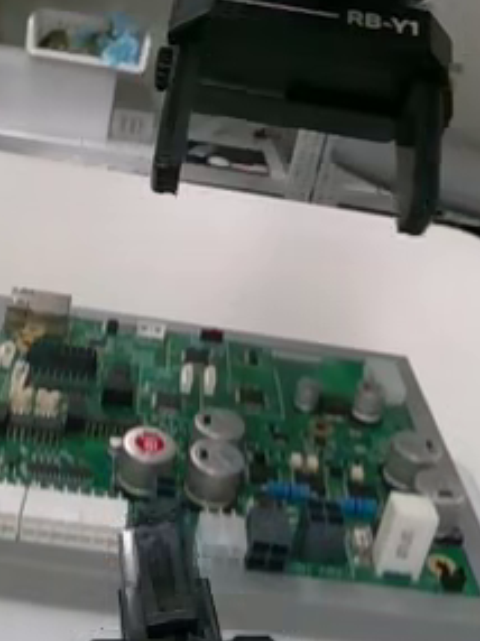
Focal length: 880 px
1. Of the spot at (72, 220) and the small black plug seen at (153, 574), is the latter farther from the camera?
no
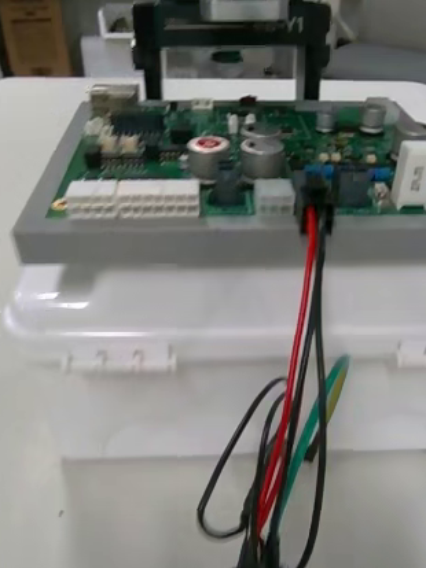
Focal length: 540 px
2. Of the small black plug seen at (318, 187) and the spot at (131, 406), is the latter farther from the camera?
yes
